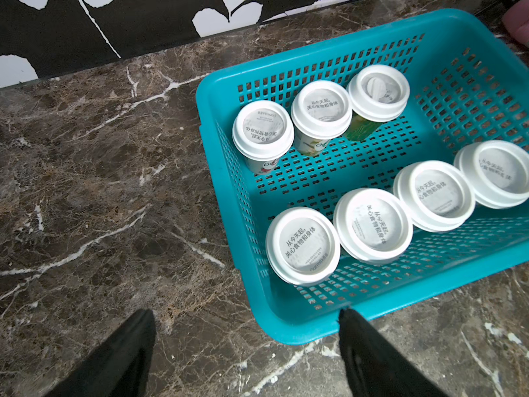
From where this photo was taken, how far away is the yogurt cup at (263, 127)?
The camera is 26.3cm from the yogurt cup at (263, 127).
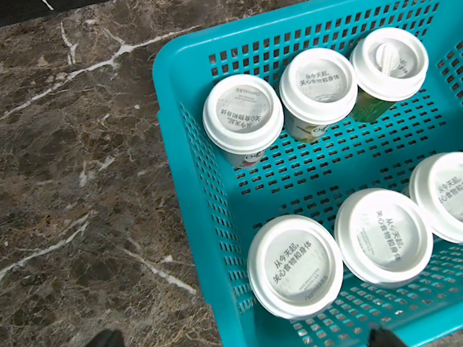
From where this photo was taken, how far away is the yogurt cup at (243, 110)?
The camera is 26.7cm from the yogurt cup at (243, 110).
